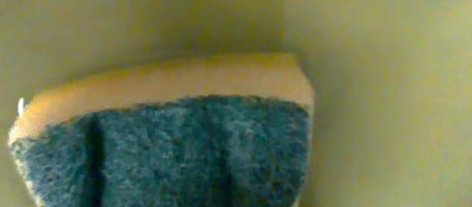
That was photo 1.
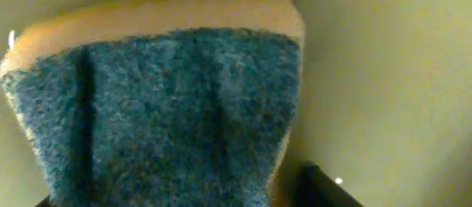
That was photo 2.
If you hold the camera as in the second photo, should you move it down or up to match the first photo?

up

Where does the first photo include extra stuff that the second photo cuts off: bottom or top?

top

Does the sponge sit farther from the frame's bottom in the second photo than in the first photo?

yes

